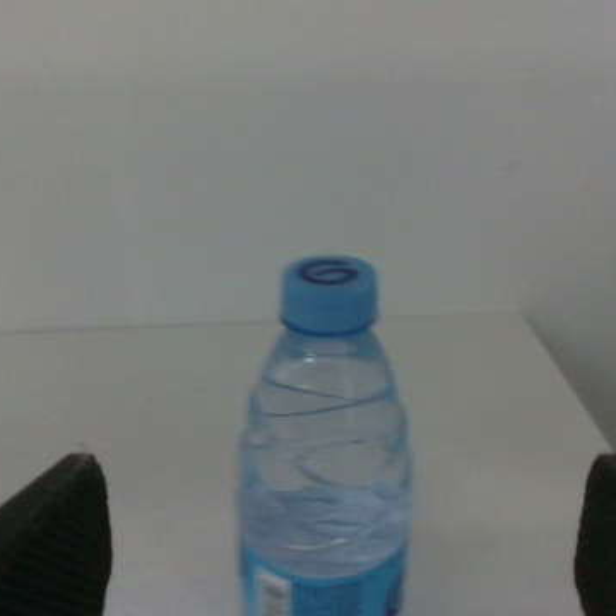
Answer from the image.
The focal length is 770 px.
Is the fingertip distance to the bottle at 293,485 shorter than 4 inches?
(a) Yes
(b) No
(b)

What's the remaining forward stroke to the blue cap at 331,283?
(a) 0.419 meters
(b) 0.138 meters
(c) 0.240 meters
(b)

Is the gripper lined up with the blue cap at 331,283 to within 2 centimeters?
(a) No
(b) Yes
(b)

